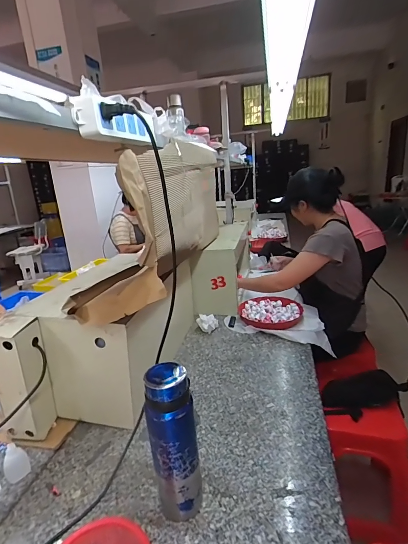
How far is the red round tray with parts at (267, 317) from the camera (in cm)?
122.8
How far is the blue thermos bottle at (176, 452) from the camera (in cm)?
53.3
